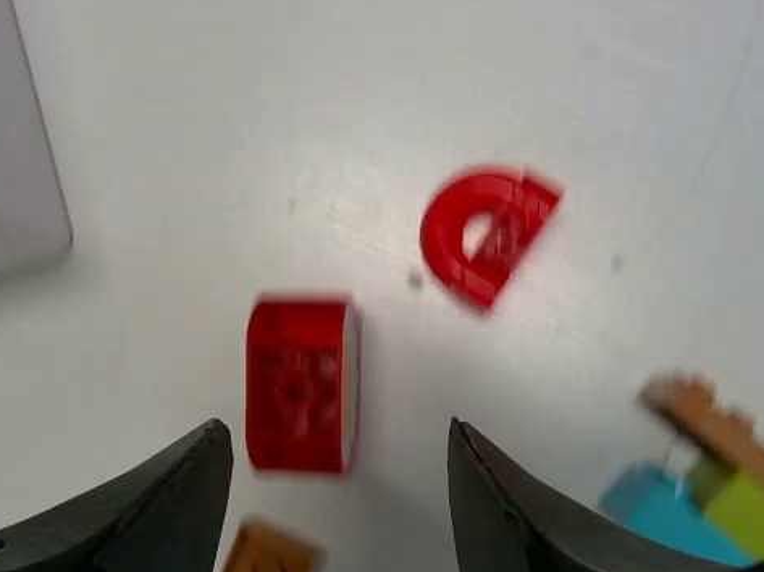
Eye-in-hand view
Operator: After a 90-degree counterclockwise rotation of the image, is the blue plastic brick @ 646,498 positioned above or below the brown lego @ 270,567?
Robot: above
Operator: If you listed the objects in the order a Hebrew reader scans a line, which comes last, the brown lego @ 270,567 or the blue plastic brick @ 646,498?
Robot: the brown lego
